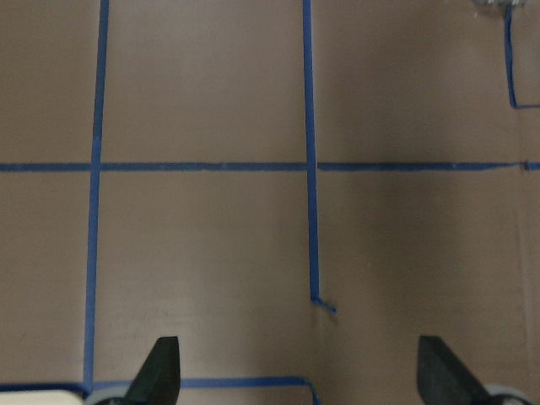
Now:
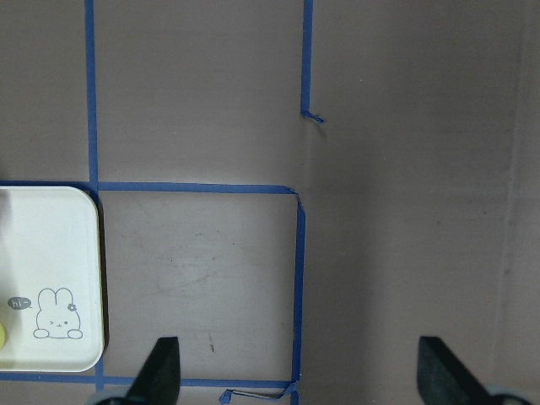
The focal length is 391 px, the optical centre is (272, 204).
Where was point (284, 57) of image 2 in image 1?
[291, 247]
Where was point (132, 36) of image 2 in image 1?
[138, 231]
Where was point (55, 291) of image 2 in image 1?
out of view
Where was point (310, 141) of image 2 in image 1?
[321, 330]
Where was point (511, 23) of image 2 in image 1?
[504, 207]
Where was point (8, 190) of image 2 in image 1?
out of view
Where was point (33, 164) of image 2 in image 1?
[19, 371]
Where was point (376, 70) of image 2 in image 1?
[382, 256]
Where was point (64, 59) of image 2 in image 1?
[64, 256]
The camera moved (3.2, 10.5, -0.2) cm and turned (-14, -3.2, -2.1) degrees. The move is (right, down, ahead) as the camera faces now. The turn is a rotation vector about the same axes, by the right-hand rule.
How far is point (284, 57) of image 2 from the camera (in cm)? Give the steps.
Same point in image 1: (291, 247)
Lens distortion: small
With the camera's turn undone = (291, 247) rotated by (14, 3.2, 2.1) degrees = (313, 152)
Disparity in y = 152 - 57 = 95 px
Pixels from centre = 152 - 204 = -52 px
Depth = (focal length * move down - pixels from centre * move ahead) / disparity = (391 * 10.5 - (-52) * (-0.2)) / 95 = (4105.5 - 10.4) / 95 = 4095.1 / 95 = 43.1 cm
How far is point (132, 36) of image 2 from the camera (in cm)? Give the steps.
Same point in image 1: (138, 231)
Lens distortion: small
With the camera's turn undone = (138, 231) rotated by (14, 3.2, 2.1) degrees = (161, 131)
Disparity in y = 131 - 36 = 95 px
Pixels from centre = 131 - 204 = -73 px
Depth = (focal length * move down - pixels from centre * move ahead) / disparity = (391 * 10.5 - (-73) * (-0.2)) / 95 = (4105.5 - 14.6) / 95 = 4090.9 / 95 = 43.1 cm
